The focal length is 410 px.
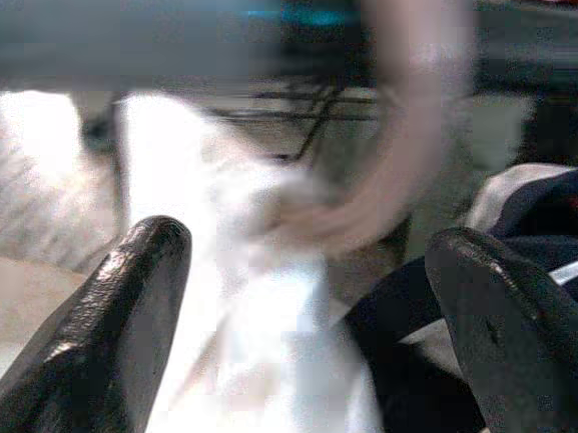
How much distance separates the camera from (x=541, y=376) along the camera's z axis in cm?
6.1

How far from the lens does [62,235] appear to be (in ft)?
3.315

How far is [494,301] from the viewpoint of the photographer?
0.073 m

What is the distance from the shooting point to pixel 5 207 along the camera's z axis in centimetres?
103.9

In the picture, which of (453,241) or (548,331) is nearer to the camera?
(548,331)

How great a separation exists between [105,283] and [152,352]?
0.057 feet

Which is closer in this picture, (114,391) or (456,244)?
(114,391)

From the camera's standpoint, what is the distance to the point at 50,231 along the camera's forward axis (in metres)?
1.011

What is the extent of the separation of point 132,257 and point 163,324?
1.6 centimetres

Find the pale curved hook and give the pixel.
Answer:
(400, 148)

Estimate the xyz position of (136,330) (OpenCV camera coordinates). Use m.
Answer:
(-0.025, 0.019, 0.066)

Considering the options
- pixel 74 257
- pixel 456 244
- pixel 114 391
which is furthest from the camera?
pixel 74 257

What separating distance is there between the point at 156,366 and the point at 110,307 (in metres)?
0.023

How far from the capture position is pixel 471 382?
0.083m

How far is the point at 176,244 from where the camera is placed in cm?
9.0

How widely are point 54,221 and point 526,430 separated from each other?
1.166 meters

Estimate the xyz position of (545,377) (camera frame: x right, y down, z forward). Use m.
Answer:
(0.038, 0.024, 0.060)

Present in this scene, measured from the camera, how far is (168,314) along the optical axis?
8.4cm
